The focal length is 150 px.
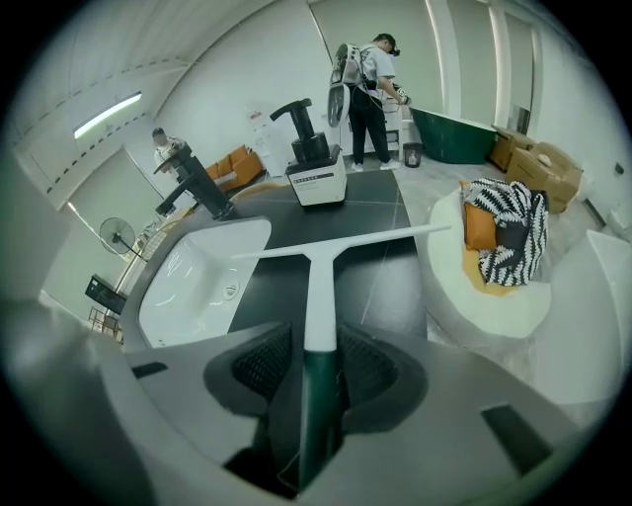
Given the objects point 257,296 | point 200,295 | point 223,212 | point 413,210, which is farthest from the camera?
point 413,210

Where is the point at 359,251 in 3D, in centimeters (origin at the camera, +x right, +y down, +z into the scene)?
(4.6, 0.1, 14.8)

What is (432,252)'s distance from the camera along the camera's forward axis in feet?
1.890

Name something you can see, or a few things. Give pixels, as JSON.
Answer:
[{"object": "squeegee", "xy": [319, 288]}]

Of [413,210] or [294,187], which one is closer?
[294,187]

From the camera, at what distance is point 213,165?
269.1 centimetres

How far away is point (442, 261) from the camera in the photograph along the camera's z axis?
0.548 m

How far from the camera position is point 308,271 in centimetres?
15.3

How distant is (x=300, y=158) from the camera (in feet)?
0.562

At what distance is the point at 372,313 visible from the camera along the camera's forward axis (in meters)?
0.110

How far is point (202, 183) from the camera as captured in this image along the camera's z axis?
271 millimetres

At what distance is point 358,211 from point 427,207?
51.72 inches

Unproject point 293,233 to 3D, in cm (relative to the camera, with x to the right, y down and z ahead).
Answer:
(-2.8, -2.3, 20.0)

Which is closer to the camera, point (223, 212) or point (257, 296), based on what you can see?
point (257, 296)

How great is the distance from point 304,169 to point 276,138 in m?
2.657

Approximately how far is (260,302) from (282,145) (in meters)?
2.813

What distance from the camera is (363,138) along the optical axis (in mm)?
1407

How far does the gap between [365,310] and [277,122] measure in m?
2.884
